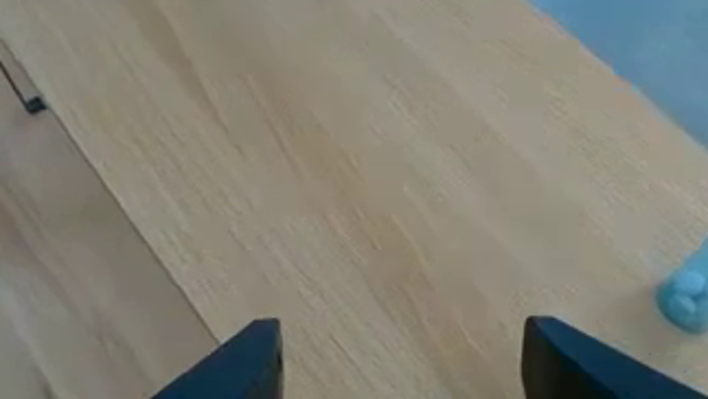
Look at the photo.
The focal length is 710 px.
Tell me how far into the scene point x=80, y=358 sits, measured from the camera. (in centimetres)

It's roughly 37.6 centimetres from the lens.

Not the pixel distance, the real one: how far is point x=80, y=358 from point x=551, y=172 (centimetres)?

Close to 26.4 centimetres.

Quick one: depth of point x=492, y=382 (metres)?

0.234 metres.

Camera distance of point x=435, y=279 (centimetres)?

I'd say 25.1 centimetres.

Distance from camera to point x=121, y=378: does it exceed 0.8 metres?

No

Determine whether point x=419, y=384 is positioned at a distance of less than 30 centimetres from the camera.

Yes

